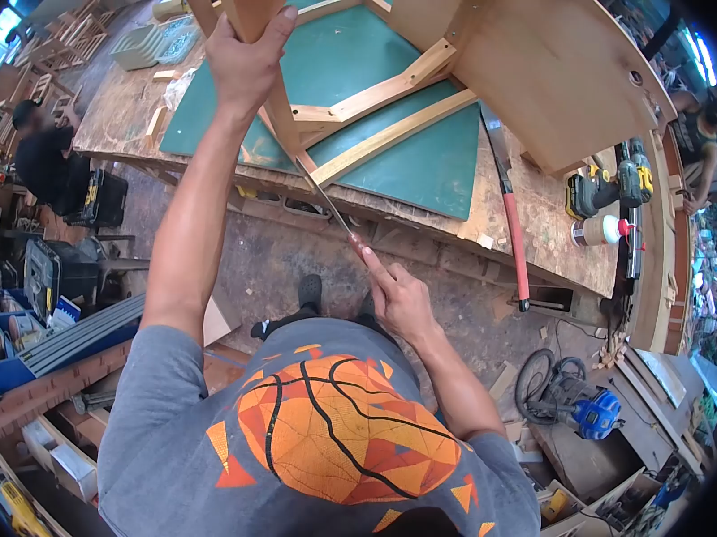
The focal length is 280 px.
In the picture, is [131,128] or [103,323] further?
[103,323]

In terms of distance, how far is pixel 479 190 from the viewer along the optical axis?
552mm

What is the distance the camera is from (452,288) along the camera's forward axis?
1.439 meters

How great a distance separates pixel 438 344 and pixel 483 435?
0.162 metres

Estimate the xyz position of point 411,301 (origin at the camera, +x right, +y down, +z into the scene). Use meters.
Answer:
(0.077, 0.048, 0.389)

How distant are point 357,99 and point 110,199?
153.4 cm

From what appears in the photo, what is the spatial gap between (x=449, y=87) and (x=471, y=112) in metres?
0.073

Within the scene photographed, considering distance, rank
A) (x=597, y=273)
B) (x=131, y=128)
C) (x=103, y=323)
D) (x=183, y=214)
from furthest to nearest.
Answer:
(x=103, y=323) > (x=597, y=273) > (x=131, y=128) > (x=183, y=214)

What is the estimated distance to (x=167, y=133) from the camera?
17.81 inches

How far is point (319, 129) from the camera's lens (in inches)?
16.56

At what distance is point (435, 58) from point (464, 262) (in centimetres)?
89.4

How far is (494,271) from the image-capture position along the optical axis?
3.816 feet

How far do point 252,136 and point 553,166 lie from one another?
0.631 m

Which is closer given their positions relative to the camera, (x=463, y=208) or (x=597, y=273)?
(x=463, y=208)

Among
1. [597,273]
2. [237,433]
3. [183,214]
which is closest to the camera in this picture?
[237,433]

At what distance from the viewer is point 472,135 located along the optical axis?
1.650 ft

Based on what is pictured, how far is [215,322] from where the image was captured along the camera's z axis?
1116 millimetres

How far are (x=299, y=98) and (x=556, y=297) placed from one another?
162.9cm

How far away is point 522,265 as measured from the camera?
0.545 m

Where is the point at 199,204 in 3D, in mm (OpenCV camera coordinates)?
(-157, -63, 236)

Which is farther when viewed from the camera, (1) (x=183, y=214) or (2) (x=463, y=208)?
(2) (x=463, y=208)

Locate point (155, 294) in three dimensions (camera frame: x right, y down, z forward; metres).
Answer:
(-0.213, 0.029, 0.232)

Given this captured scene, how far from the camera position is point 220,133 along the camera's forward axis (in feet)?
0.707
